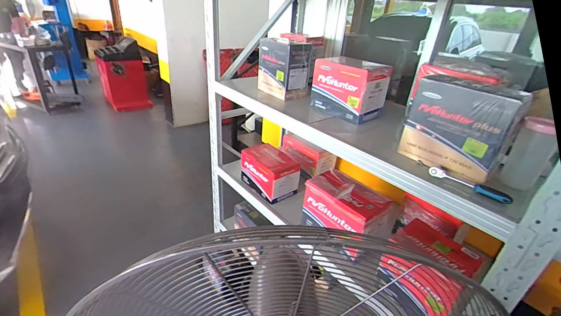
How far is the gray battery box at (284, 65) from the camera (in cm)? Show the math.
Opposite edges: (283, 38), (283, 100)
Real size parallel to the image plane ~ 28.2 cm
Size in the image = 100 - 38 = 62 px
Focal length ~ 280 px
Depth = focal length * real size / size in the image = 280 * 28.2 / 62 = 127.4 cm
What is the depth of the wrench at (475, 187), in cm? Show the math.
Opposite edges: (428, 168), (512, 201)
Real size parallel to the image plane ~ 23.7 cm
Size in the image = sqrt((512 - 428)**2 + (201 - 168)**2) = 90 px
Depth = focal length * real size / size in the image = 280 * 23.7 / 90 = 73.7 cm
